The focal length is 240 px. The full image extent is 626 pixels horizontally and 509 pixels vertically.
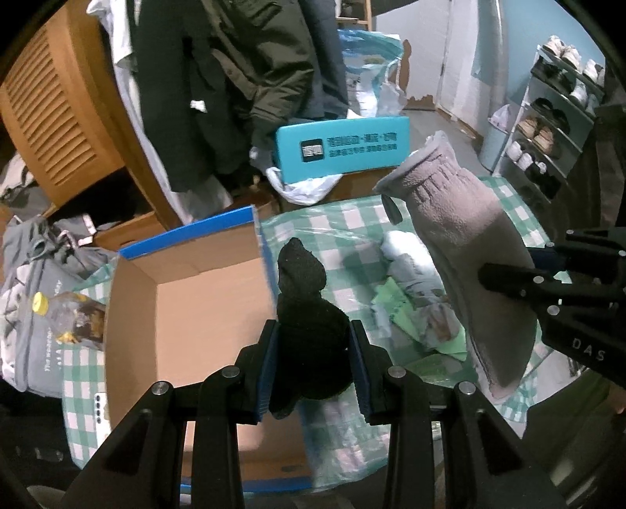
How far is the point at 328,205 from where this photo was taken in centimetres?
41.0

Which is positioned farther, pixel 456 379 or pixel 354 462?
pixel 456 379

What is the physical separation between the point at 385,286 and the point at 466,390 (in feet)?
0.91

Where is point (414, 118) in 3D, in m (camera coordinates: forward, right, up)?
(1.373, 0.733, 1.033)

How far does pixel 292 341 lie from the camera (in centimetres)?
11.1

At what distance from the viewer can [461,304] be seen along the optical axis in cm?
15.2

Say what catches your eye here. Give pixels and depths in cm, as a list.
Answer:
- black sock [308, 320]: 11.5 cm
- cardboard box [195, 313]: 33.3 cm

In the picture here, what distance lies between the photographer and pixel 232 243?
32.5 cm

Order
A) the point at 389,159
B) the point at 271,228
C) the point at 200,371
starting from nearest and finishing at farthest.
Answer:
1. the point at 200,371
2. the point at 271,228
3. the point at 389,159

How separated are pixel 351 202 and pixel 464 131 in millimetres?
1620

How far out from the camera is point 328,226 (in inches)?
15.49

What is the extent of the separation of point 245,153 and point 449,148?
52.9cm

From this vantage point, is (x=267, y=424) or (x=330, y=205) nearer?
(x=267, y=424)

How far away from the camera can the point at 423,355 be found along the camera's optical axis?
0.29m

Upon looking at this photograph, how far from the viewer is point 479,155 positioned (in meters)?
1.12

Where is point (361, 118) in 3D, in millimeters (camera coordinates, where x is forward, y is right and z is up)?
(476, 116, 337)

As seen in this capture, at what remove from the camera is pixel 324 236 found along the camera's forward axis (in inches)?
15.12

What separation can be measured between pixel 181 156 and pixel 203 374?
46.3 centimetres
